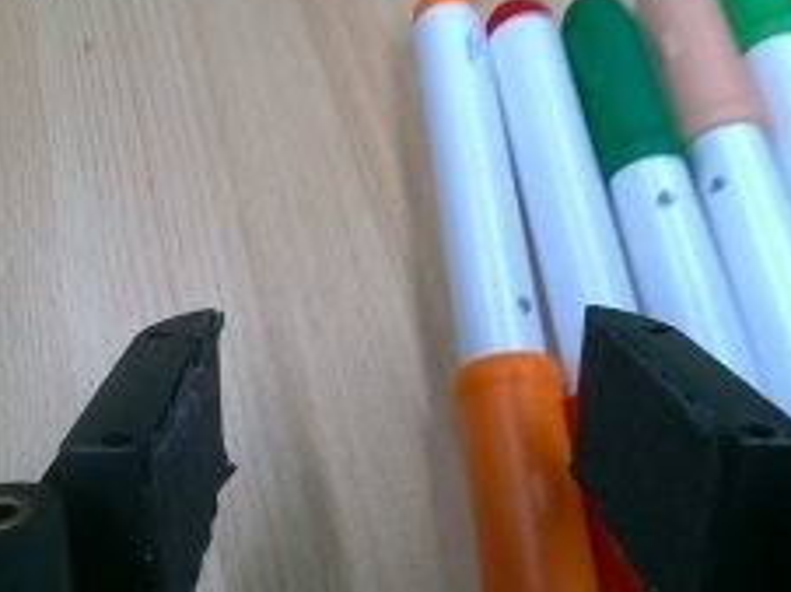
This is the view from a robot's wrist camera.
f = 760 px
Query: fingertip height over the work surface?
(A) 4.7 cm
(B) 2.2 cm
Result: B
